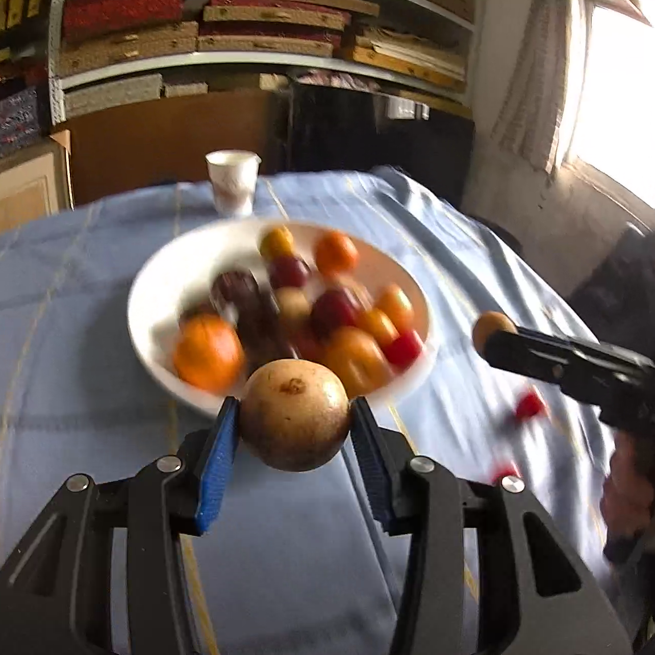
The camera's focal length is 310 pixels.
> If a function returns true when its first argument is nearer the camera, does `check(the tan round fruit at <294, 409>, the paper cup)` return true?
yes
> Were both items moved onto the same ray from the camera without changing their distances, which would be the occluder, the tan round fruit at <294, 409> or the paper cup?
the tan round fruit
> Rotate this image 180 degrees: would the tan round fruit at <294, 409> then appear higher than the paper cup?
yes
